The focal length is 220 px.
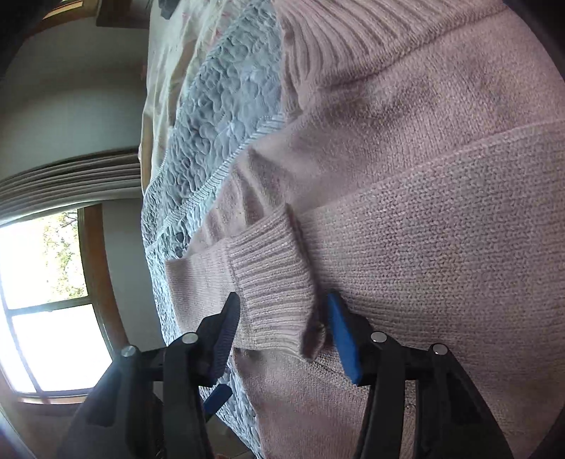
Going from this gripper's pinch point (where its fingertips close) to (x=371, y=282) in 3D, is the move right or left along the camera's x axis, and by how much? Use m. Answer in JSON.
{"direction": "right", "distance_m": 0.039}

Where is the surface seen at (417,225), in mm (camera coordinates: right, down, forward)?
(51, -6, 70)

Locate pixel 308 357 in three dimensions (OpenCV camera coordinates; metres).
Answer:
(0.017, 0.075, 0.124)

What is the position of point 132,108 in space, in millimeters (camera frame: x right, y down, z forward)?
(-1095, -958, 1073)

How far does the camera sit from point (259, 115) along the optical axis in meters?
0.159

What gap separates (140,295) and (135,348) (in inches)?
54.61

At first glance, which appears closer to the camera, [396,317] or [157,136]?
[396,317]

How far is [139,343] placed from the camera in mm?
1085

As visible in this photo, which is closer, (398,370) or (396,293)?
(398,370)

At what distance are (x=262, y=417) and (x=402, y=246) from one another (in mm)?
246

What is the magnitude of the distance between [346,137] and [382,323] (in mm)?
89

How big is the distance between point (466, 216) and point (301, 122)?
3.48 inches

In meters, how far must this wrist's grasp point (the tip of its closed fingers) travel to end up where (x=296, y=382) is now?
0.080

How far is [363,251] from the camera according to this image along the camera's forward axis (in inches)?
3.61

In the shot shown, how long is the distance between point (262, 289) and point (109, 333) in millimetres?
1476

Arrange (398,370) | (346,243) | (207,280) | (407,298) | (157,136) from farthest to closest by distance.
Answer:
(157,136) → (207,280) → (346,243) → (407,298) → (398,370)

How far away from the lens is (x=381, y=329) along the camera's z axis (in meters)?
0.088

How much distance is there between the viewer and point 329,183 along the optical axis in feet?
0.349

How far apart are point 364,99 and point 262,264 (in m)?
0.116

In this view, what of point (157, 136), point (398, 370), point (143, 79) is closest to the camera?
point (398, 370)

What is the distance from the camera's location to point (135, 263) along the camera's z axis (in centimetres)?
111.8

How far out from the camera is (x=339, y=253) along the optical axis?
103 millimetres

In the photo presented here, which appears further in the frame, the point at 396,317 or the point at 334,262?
the point at 334,262

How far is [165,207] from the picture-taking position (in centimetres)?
34.5

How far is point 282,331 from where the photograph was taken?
0.133 metres

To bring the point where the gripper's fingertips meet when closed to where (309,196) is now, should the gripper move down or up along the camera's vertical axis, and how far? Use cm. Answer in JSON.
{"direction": "up", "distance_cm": 6.1}

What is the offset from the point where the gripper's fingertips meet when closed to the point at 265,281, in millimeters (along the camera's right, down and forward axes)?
(-12, -9, 15)
